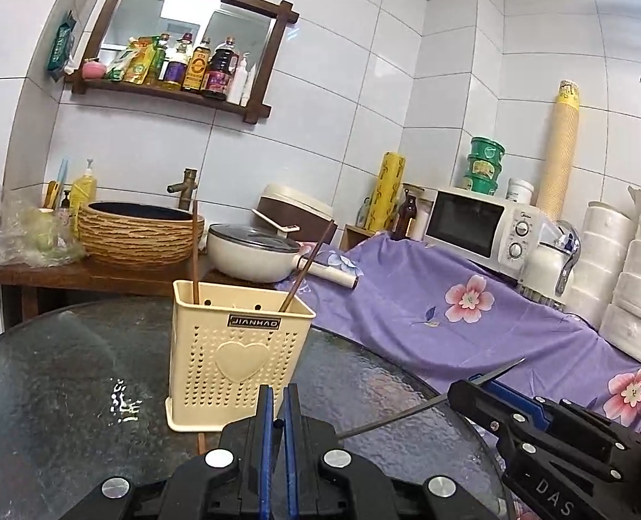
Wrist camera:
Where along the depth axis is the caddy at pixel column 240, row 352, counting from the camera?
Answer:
321 mm
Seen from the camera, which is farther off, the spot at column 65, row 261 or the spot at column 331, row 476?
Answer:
the spot at column 65, row 261
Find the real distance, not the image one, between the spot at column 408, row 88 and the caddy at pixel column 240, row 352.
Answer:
1687 mm
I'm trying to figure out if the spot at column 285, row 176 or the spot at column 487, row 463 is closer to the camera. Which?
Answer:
the spot at column 487, row 463
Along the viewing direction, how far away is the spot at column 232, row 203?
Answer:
1289 mm
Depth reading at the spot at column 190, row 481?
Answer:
59 mm
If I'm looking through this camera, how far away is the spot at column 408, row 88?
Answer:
1562 mm
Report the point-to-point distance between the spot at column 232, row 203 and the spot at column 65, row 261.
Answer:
712 mm
